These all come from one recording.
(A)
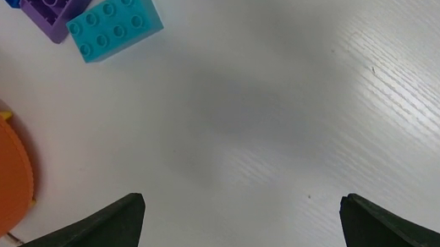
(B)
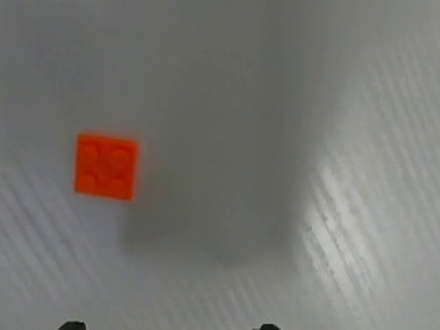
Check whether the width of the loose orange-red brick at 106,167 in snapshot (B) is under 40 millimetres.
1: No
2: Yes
2
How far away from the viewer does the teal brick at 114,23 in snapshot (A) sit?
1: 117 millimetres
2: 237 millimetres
2
